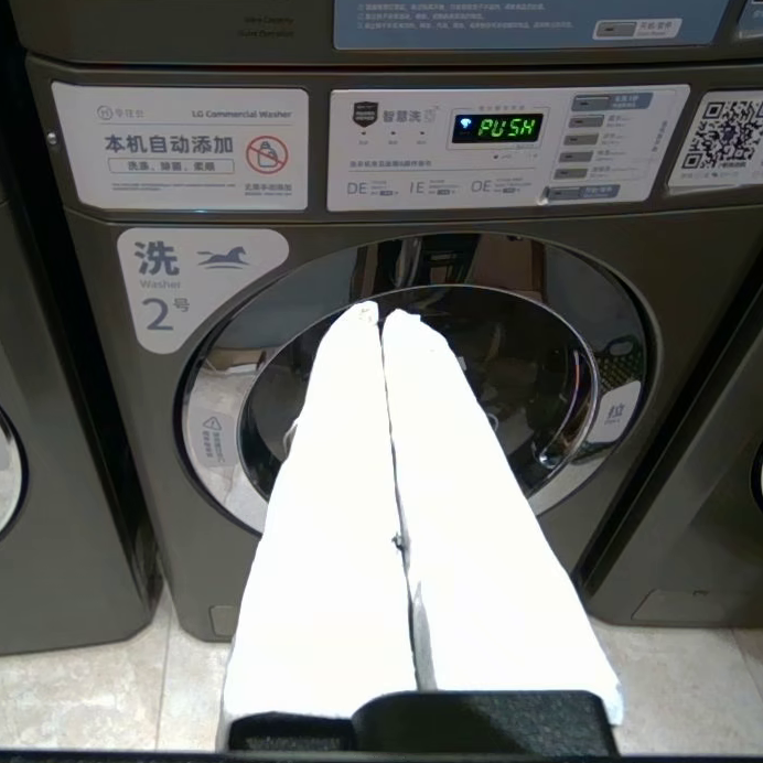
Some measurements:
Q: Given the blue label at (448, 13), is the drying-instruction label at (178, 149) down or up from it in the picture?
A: down
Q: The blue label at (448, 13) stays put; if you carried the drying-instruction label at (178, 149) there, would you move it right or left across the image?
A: right
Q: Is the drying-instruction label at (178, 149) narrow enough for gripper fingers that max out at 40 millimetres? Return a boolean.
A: false
